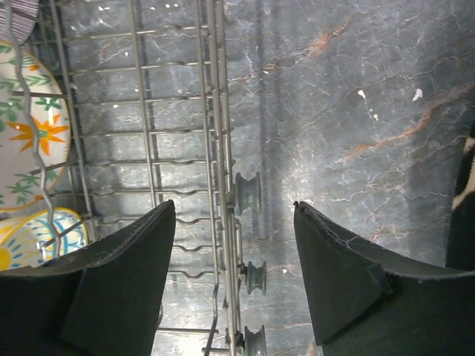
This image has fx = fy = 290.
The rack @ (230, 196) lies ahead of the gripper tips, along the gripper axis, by 3.2 cm.
